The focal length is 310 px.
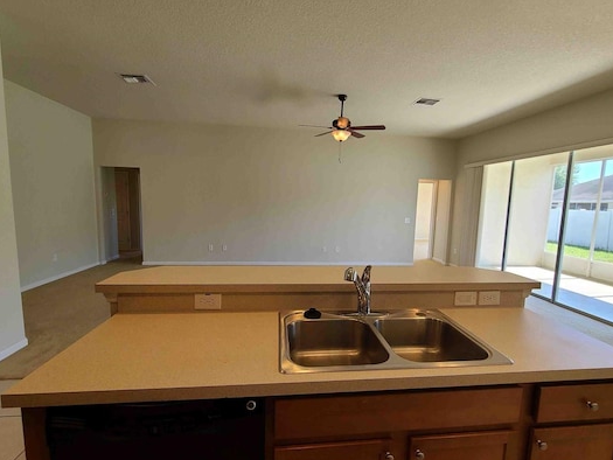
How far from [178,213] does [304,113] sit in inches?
123

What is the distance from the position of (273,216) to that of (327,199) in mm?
1165

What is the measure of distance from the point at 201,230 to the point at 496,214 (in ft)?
19.3

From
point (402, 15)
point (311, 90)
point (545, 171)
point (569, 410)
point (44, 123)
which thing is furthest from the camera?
point (545, 171)

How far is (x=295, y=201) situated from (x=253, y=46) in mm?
3622

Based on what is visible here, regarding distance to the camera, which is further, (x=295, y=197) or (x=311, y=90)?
(x=295, y=197)

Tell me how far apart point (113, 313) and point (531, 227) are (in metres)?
7.38

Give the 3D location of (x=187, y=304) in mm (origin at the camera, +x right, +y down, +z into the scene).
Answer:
(-546, 343, 1417)

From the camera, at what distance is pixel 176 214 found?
6.12m

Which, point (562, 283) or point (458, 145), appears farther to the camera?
point (458, 145)

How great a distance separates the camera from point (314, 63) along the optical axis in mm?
3236

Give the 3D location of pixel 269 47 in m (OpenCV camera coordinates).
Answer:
(-0.35, -1.69, 2.93)

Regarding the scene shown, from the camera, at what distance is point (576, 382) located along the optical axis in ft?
3.31

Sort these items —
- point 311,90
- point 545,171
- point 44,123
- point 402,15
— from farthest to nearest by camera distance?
point 545,171, point 44,123, point 311,90, point 402,15

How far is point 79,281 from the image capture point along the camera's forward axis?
4857 mm

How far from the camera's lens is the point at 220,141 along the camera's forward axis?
20.0ft

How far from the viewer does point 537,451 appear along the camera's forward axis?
1.00 m

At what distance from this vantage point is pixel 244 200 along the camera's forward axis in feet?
20.5

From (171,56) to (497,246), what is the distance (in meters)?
6.37

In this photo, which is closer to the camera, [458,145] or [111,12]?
[111,12]

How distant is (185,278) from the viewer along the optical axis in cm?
150

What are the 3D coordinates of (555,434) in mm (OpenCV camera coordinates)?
(830, 685, 999)

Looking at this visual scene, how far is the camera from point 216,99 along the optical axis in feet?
14.8
